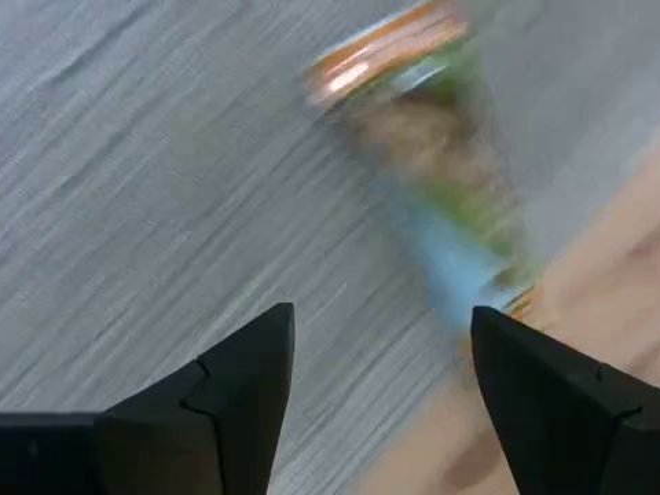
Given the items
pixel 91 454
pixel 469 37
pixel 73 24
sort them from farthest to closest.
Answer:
pixel 469 37, pixel 73 24, pixel 91 454

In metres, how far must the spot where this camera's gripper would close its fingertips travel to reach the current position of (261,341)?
0.038

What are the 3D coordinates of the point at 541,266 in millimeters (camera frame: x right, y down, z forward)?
(73, 6, 150)

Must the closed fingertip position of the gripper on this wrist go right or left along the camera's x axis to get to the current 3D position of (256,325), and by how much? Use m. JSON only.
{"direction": "left", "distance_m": 0.030}

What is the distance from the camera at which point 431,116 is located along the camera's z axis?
0.418ft

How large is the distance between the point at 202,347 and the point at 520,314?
10.5cm

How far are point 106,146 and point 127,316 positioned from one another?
0.043 metres

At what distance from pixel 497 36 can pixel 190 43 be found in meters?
0.086

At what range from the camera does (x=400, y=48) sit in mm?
122

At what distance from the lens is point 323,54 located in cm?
11.7

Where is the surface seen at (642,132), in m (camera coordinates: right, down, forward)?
(0.110, -0.040, 0.150)

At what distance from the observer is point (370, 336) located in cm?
13.8

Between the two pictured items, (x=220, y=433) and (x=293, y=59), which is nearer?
(x=220, y=433)

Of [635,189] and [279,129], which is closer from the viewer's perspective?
[279,129]

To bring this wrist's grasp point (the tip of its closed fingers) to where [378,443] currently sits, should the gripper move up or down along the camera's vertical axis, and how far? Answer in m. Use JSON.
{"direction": "down", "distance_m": 0.045}

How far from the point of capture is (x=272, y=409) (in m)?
0.086

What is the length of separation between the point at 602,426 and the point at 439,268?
0.081 metres

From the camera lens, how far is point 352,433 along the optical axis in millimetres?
143

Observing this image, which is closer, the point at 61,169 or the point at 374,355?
the point at 61,169

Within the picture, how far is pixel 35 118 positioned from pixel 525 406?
121 mm

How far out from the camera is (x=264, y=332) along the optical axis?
0.088 m

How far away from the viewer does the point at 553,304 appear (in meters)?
0.155

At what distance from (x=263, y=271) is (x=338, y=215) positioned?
26 millimetres

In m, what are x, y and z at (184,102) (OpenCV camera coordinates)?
(-0.036, -0.036, 0.111)

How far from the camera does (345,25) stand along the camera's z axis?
0.118 m

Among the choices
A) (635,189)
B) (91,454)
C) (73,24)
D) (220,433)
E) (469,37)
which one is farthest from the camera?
(635,189)

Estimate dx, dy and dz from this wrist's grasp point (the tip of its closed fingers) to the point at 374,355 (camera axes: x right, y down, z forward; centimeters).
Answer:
(-0.1, 1.4, 3.1)
